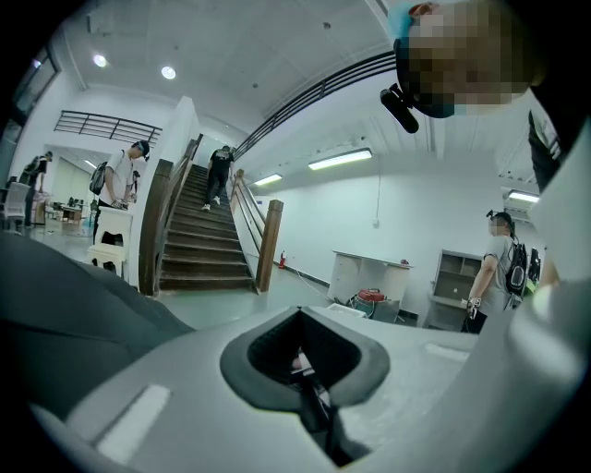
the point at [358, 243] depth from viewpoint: 7.4ft
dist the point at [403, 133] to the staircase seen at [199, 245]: 11.0ft
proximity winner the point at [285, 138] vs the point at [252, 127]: The point at [285, 138]
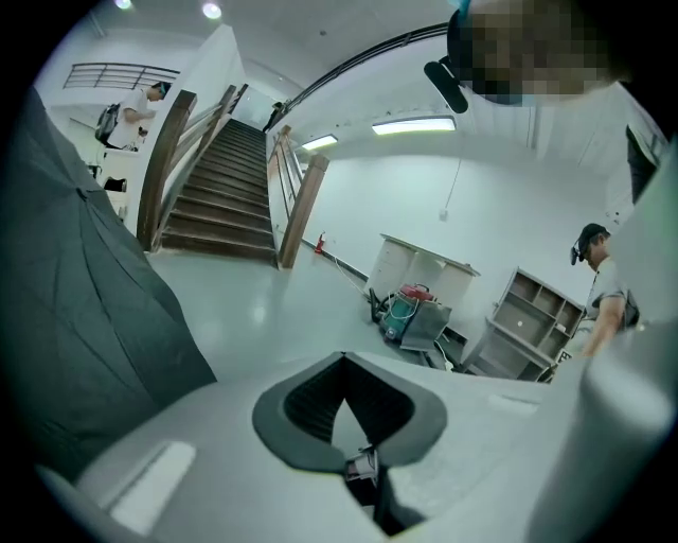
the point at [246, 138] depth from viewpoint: 9.0ft
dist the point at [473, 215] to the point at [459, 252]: 1.5ft
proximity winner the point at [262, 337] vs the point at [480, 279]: The point at [262, 337]
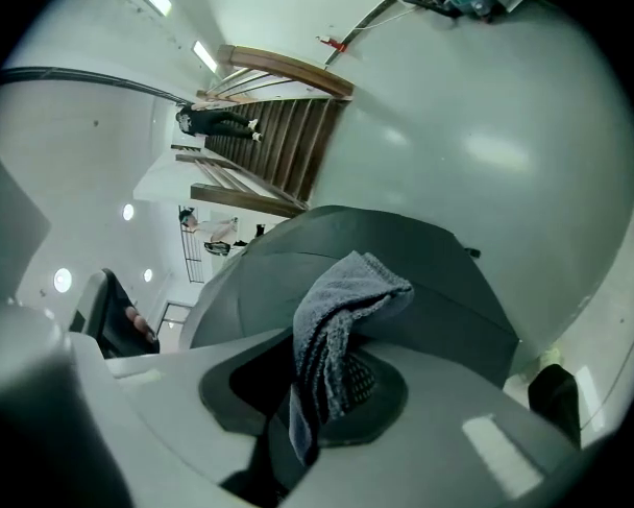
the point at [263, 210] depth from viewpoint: 5.3ft
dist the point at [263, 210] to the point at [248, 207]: 0.5ft
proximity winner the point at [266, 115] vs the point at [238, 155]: The point at [266, 115]
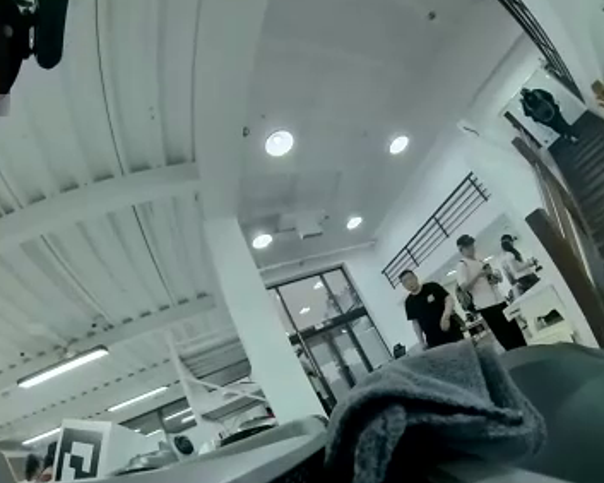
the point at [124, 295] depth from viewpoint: 7.9ft
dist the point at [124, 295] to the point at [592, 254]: 15.4ft
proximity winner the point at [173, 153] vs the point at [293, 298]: The point at [173, 153]
